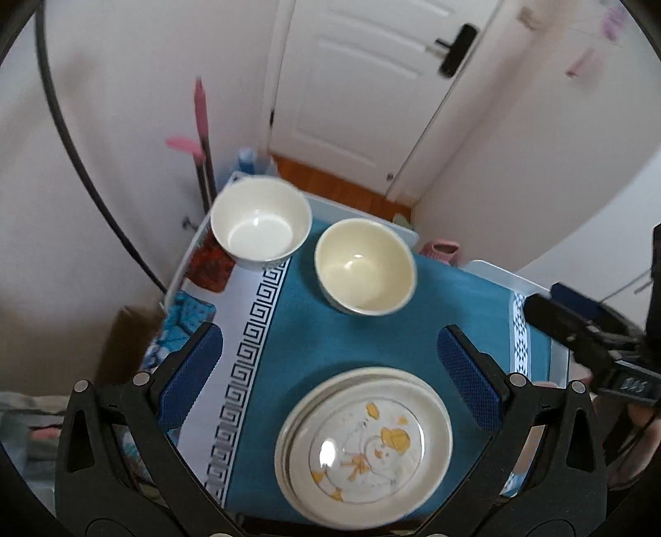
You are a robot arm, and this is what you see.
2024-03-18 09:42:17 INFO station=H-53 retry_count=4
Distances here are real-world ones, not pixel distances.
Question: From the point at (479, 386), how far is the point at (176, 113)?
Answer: 78.8 centimetres

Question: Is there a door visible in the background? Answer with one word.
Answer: Yes

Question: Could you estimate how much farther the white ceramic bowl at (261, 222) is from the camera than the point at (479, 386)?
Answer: 22.9 centimetres

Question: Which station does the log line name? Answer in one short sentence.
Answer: The log line names station H-53.

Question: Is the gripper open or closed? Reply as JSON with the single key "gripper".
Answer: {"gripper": "open"}

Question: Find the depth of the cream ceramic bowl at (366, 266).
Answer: 31.8 centimetres

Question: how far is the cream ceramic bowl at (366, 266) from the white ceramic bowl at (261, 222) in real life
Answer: 13.9 centimetres

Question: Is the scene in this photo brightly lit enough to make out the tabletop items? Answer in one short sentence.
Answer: Yes, the lighting is good enough to see the tabletop items clearly.

